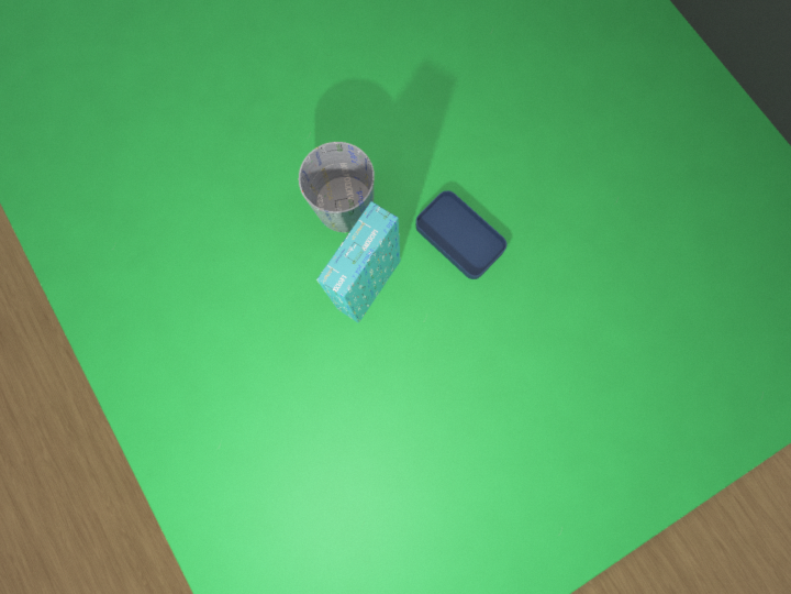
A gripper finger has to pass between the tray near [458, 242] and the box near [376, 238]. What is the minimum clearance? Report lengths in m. about 0.051 meters
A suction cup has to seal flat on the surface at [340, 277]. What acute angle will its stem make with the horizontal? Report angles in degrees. about 90°
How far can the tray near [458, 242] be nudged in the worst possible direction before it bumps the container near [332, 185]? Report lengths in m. about 0.066 meters
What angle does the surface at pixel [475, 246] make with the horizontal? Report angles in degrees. about 0°
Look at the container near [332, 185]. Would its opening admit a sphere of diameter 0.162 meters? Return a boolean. false
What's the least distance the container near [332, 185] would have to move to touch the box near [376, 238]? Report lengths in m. about 0.036 meters
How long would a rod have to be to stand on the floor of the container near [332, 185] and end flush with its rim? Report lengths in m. about 0.096 meters
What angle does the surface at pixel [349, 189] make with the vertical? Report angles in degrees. about 90°
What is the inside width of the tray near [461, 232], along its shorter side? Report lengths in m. about 0.072 meters
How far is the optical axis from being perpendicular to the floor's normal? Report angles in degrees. about 79°
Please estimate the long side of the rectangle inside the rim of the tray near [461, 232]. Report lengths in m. about 0.124 meters
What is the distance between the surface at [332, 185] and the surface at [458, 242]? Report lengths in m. about 0.209 meters
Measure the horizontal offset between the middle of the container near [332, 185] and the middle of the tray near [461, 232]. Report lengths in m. about 0.180 meters
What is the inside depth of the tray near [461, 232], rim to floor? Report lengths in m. about 0.017 meters
